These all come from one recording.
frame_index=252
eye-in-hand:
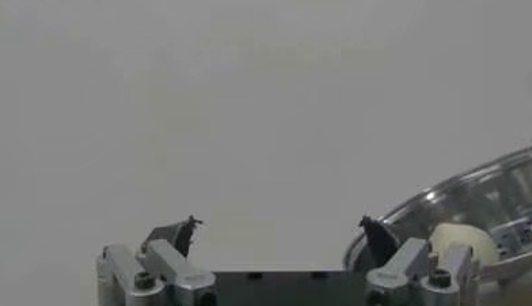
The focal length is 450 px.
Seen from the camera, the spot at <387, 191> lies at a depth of 29.3 in.
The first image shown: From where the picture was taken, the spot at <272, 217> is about 28.5 in away.
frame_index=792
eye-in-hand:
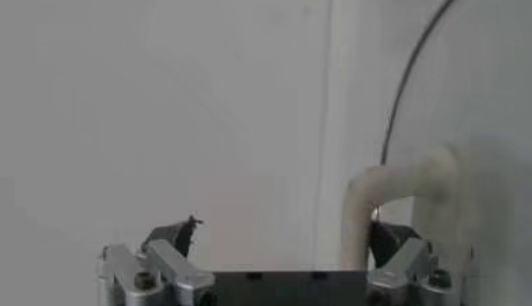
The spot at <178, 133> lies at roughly 22.7 in from the camera.
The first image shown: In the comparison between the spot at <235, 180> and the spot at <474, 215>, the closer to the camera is the spot at <474, 215>.
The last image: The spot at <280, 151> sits 23.5 in from the camera.
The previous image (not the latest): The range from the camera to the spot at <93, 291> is 27.4 in.
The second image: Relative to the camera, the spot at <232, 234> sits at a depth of 24.1 in.
